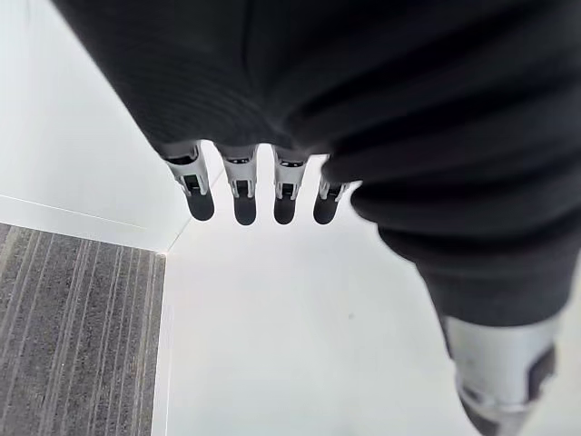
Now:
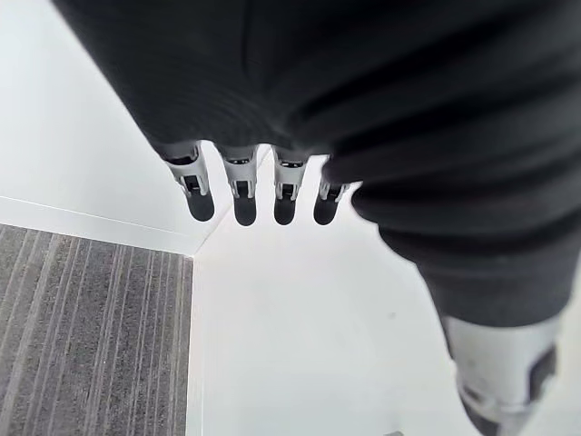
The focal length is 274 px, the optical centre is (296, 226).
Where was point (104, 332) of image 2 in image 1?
[64, 333]
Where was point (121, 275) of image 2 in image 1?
[85, 272]
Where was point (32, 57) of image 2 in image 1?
out of view
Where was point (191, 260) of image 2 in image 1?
[163, 257]
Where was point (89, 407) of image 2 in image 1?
[44, 412]
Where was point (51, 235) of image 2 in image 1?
[9, 228]
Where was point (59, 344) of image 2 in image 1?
[13, 345]
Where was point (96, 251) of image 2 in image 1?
[58, 245]
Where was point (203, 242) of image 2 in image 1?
[176, 239]
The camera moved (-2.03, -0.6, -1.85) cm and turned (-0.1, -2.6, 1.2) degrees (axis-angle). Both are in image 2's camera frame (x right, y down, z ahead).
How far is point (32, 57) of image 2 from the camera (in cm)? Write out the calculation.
In image 1: out of view, so can't triangulate
Depth by eye ≈ 26.4 cm
